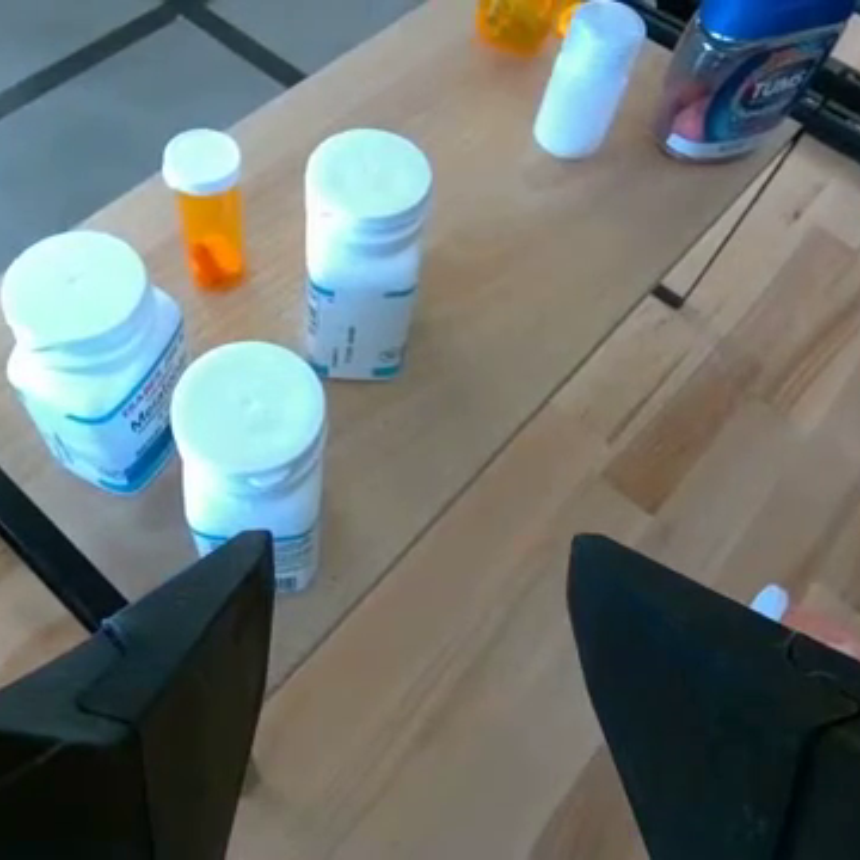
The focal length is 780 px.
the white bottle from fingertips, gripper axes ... right 3.3in, then up 3.4in, then forward 10.5in
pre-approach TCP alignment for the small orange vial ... left 2.7in, then up 1.5in
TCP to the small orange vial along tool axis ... 7.5in
